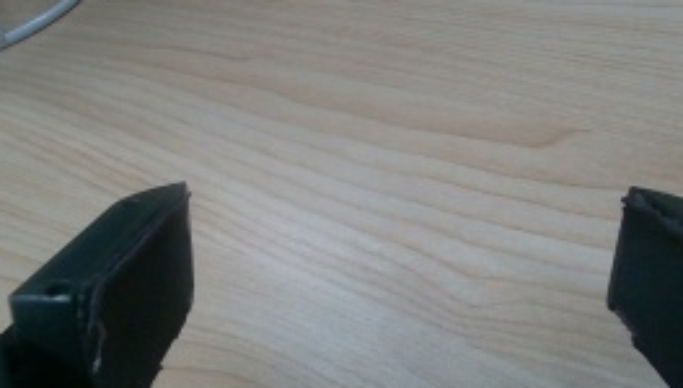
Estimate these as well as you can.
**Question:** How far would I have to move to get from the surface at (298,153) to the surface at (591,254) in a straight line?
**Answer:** 9.6 cm

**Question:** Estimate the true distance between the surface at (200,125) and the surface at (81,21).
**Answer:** 12.7 cm

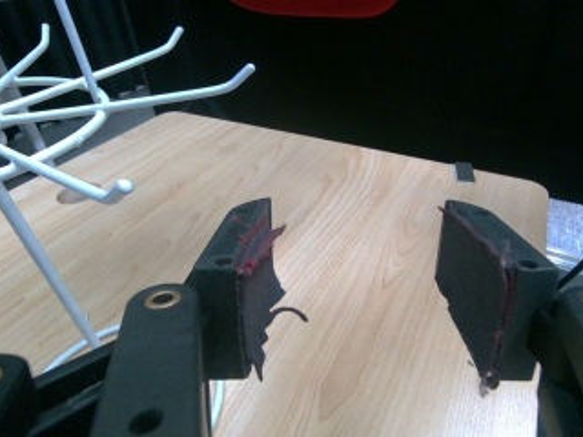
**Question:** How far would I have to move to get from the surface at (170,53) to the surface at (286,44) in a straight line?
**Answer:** 44.6 cm

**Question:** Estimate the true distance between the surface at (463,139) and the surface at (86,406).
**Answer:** 137.0 cm

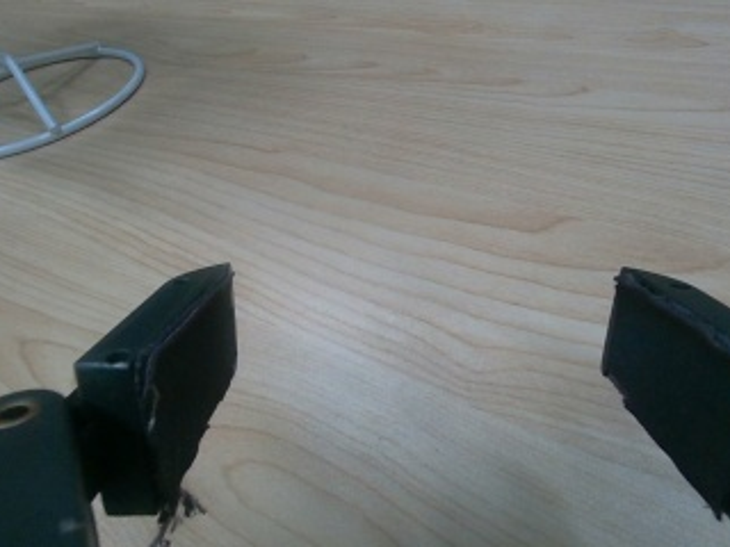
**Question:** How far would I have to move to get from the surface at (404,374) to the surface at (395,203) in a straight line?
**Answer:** 7.9 cm

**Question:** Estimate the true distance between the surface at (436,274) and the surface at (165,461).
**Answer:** 11.5 cm

